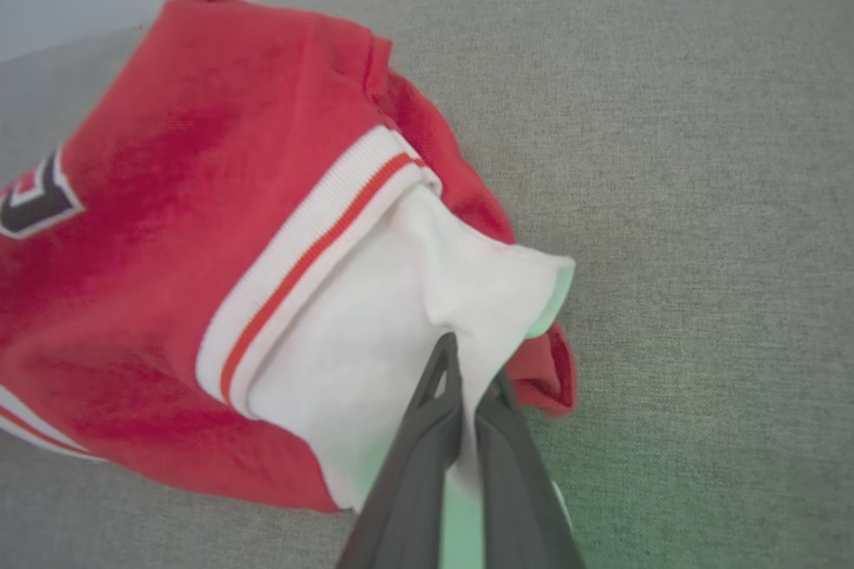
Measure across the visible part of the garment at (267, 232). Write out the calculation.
Actual size ≈ 13.7 cm
Endpoints: (221, 493), (307, 12)
Apparent size = √((307 - 221)² + (493 - 12)²) = 489 px
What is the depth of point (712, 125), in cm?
16.3
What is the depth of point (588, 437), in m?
0.125
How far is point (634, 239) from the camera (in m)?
0.148
